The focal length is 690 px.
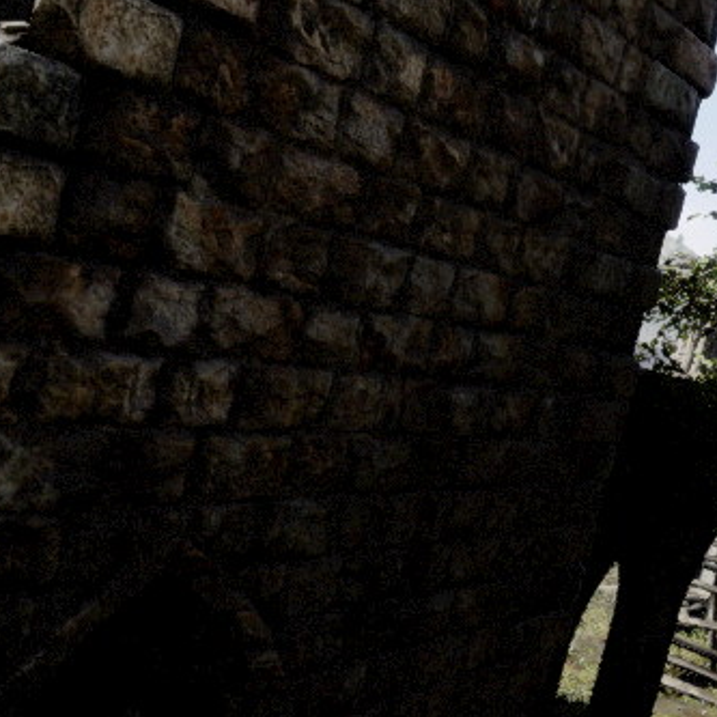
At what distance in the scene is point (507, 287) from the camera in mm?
5027

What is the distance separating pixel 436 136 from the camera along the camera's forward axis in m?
4.32

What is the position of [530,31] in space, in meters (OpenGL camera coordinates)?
(1.20, 2.28, -4.50)

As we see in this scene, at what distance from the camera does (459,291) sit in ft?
15.7

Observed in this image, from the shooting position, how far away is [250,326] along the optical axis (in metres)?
4.02

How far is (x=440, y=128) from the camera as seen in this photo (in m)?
4.32

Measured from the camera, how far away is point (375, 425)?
470 cm

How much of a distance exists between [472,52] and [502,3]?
16.6 inches

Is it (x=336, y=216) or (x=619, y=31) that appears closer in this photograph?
(x=336, y=216)

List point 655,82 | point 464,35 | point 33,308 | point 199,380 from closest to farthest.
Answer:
point 33,308 → point 199,380 → point 464,35 → point 655,82

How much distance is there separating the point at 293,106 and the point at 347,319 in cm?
130

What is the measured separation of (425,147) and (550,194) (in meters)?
1.26

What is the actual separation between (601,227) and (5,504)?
14.5 feet

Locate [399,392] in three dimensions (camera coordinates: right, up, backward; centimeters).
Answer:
(31, -23, -473)

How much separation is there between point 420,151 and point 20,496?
282 cm

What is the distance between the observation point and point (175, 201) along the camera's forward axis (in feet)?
11.9

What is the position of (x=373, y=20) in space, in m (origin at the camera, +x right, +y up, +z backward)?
(0.10, 1.95, -3.88)

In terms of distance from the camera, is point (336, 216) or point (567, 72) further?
point (567, 72)

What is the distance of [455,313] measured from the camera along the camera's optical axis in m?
4.82

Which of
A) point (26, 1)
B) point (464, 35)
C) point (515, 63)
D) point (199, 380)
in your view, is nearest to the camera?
point (199, 380)

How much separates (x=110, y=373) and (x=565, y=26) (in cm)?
376

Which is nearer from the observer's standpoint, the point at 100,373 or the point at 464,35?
the point at 100,373

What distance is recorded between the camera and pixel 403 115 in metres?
4.16
